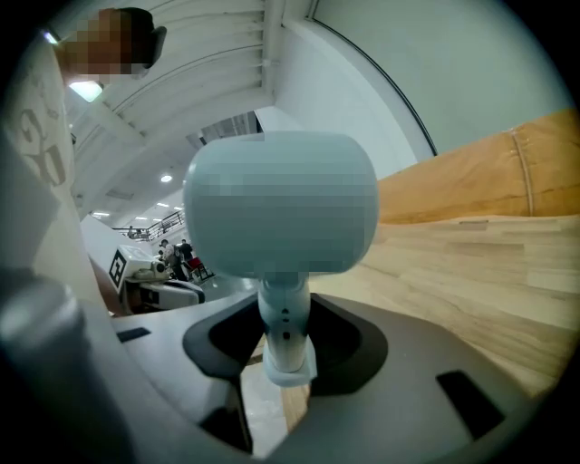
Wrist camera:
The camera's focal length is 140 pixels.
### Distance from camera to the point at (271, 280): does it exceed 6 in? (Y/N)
N

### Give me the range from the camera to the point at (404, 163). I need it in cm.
52.9 cm

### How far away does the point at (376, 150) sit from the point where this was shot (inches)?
26.1 in

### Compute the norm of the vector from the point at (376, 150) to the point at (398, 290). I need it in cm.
77.5 cm

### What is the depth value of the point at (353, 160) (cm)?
5.4 cm

